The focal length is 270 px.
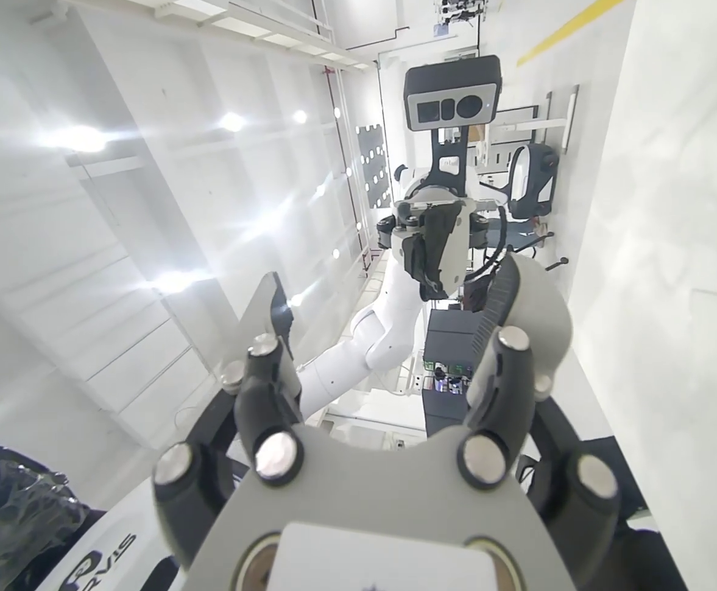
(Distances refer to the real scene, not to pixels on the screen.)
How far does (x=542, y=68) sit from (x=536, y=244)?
1865mm

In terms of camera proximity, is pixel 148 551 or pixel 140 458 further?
pixel 140 458

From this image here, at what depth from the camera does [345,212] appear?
6.585m

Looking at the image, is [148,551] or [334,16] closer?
[148,551]

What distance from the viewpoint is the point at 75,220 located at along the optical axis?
130.86 inches

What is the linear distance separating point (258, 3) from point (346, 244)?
4594 millimetres

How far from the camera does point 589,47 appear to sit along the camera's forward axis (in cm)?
155.3

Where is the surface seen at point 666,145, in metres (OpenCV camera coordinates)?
(0.283, -0.137, 0.208)

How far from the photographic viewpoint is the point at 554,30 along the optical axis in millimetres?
2094

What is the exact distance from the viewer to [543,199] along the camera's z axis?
229.7cm

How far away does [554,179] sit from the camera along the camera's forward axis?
7.206 ft

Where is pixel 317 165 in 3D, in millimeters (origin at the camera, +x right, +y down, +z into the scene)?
(-871, -2825, 5655)

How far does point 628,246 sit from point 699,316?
112 mm

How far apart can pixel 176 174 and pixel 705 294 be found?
15.787 feet

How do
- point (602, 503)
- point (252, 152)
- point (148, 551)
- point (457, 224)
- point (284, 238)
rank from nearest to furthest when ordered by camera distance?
1. point (602, 503)
2. point (457, 224)
3. point (148, 551)
4. point (252, 152)
5. point (284, 238)

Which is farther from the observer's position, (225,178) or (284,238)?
(284,238)

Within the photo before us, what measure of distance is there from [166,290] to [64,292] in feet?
3.087

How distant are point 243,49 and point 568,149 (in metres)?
5.142

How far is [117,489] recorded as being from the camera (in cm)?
390.2

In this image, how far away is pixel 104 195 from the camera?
3457 mm

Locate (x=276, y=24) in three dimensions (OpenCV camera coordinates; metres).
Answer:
(-1.347, -4.475, 4.115)

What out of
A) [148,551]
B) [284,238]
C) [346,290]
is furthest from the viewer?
[346,290]

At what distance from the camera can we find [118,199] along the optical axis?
355.2cm
